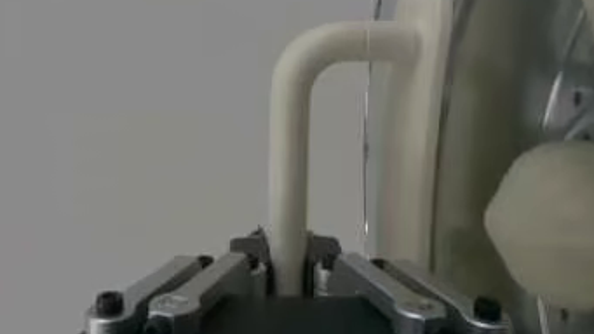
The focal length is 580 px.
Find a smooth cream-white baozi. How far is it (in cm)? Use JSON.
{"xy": [565, 211], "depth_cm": 23.6}
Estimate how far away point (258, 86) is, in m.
0.51
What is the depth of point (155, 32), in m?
0.51
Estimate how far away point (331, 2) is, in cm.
49.6
